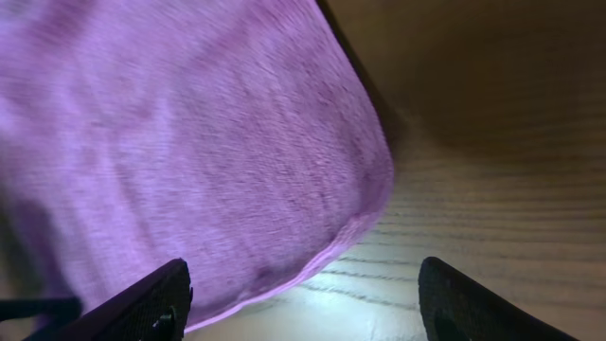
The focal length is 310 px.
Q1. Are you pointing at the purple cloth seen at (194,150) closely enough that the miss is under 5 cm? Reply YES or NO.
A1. NO

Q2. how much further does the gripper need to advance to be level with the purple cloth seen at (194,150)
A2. 10.7 cm

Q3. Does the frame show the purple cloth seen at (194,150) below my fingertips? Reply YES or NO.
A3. NO

